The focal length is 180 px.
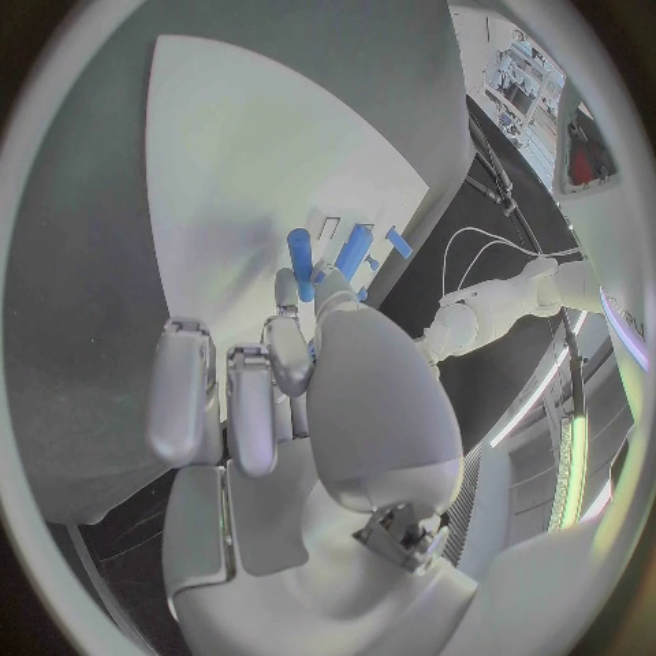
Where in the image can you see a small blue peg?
[299, 261]

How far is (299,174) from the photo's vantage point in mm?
103

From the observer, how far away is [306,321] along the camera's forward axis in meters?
0.280

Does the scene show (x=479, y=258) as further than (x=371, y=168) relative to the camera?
Yes

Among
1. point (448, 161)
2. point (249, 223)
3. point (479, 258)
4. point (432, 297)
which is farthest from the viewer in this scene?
point (432, 297)

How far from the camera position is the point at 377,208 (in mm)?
200

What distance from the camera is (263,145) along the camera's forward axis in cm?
7.5

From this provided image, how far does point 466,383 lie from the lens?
29.92 inches

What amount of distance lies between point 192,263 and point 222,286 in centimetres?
3.1

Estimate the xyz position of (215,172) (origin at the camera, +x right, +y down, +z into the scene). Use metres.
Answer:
(-0.051, -0.059, 0.068)

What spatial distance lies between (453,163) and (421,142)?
0.236m

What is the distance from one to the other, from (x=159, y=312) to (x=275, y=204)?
9.4cm

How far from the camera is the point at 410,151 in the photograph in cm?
16.4

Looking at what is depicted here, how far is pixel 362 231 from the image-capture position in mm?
163

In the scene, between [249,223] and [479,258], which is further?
[479,258]

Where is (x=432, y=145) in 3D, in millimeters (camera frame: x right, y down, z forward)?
(156, -205, 184)

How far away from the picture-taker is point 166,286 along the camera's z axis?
0.278 ft

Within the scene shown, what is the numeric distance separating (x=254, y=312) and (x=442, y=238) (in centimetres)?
76.3
